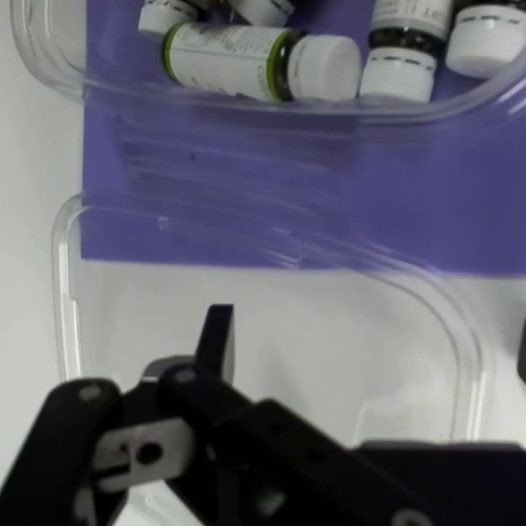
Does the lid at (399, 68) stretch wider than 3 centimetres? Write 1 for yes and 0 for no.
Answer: 0
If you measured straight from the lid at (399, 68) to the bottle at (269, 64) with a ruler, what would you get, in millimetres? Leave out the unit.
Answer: 41
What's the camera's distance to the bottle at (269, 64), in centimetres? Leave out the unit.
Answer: 17.2
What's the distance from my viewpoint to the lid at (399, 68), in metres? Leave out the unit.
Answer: 0.160
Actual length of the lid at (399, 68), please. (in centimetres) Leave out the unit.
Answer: 2.1
